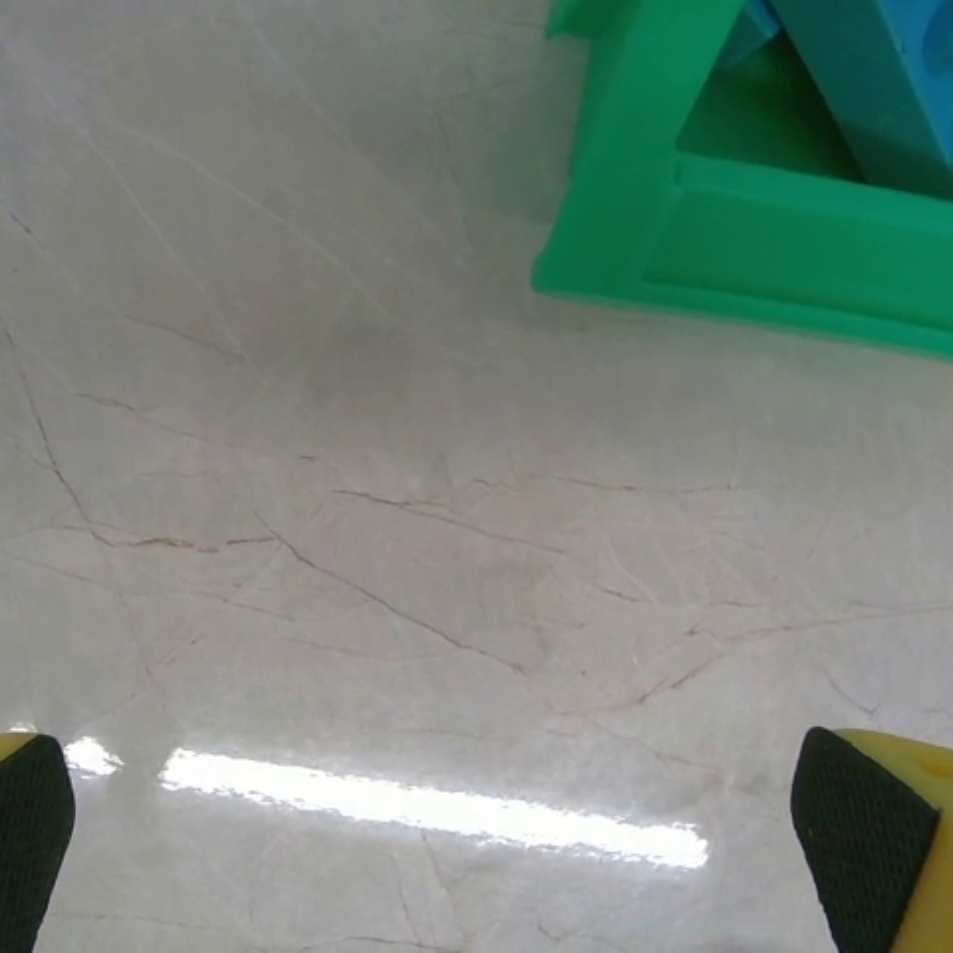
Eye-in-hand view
1. From the wrist camera view, how far is the blue brick @ (934, 78) from the fingertips?
135 mm.
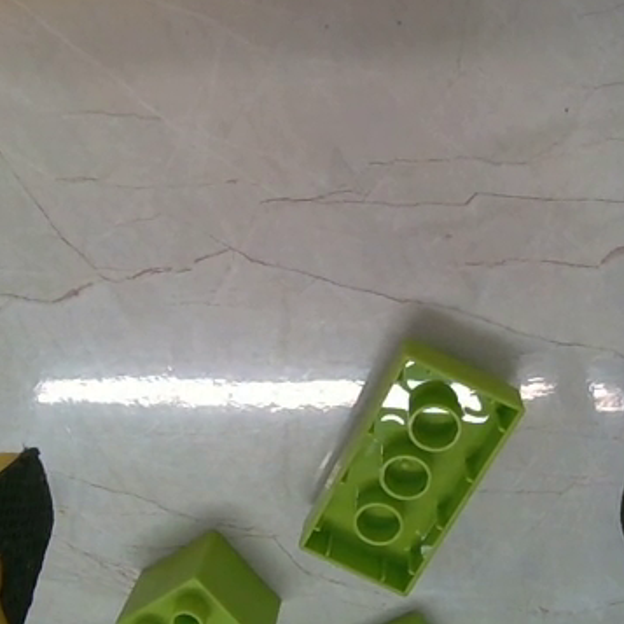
2. From the wrist camera view, how far is the small green brick from the fingertips?
115 mm.
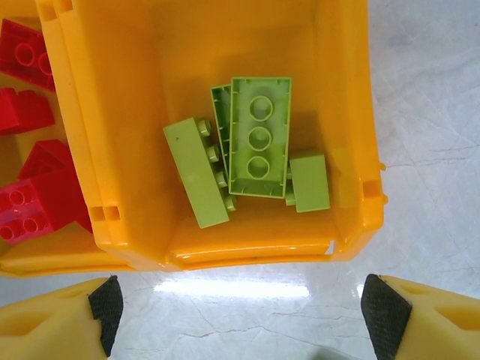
3. From the wrist camera view, how far is the lime-filled orange bin @ (345, 113) from the fingertips?
79 mm.
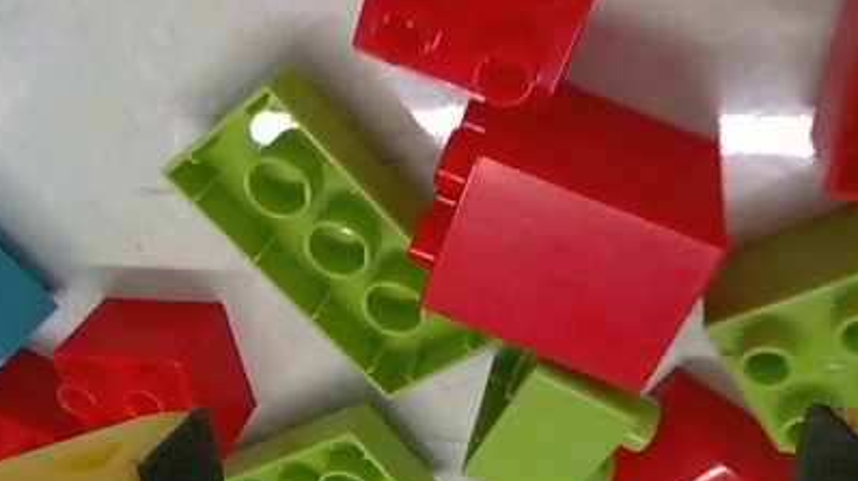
4. From the wrist camera view, how far is the small lime green brick @ (557, 434) from the fingertips?
53 mm.
